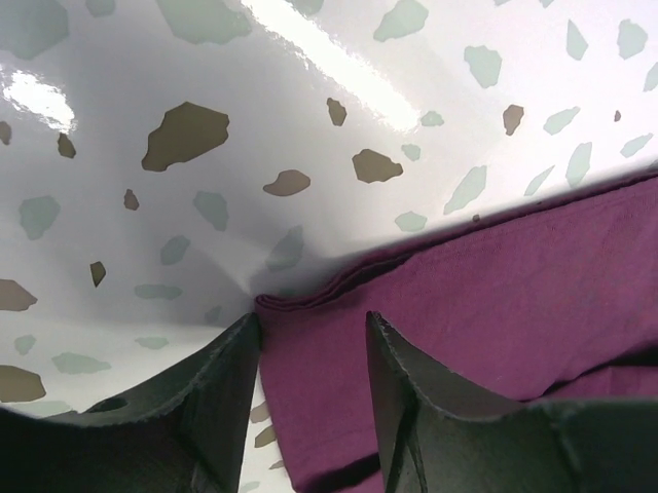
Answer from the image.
(1) State whether the cloth near (526, 302) appears left or right of the gripper.
Solution: Right.
(2) Would the cloth near (526, 302) remain out ahead of the end effector after it moves 20 mm forward? True or false?
Solution: True.
